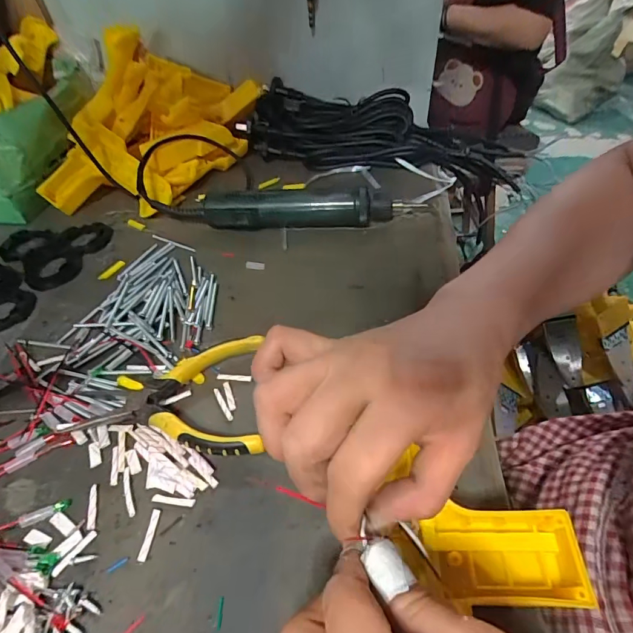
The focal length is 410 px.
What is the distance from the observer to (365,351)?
173mm

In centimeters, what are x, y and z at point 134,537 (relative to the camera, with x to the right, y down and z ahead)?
(-11.0, 13.4, 24.8)

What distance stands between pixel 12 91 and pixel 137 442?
51.0 centimetres

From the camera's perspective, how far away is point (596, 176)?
28.0 centimetres

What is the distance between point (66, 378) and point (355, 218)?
0.31 metres

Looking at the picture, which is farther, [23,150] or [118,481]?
[23,150]

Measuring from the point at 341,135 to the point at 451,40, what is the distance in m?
0.51

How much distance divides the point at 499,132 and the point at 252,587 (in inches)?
47.54

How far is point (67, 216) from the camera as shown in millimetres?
518

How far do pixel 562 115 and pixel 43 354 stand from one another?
106.88 inches

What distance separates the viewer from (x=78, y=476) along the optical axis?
10.91 inches

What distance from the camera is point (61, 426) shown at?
0.30m

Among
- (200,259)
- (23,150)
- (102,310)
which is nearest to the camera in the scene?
(102,310)

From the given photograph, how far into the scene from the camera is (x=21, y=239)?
0.48 m

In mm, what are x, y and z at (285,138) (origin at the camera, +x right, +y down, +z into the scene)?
(-42, -245, 562)

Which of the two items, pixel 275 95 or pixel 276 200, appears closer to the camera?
pixel 276 200

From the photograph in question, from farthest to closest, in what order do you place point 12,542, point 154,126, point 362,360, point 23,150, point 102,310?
point 154,126 → point 23,150 → point 102,310 → point 12,542 → point 362,360

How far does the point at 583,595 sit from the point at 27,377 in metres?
0.40

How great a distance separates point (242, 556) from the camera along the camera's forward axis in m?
0.23

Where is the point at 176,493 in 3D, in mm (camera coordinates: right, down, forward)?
(-90, 113, 262)

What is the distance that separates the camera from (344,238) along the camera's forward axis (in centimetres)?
45.0

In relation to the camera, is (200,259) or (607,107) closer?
(200,259)

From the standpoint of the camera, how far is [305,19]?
57.6cm
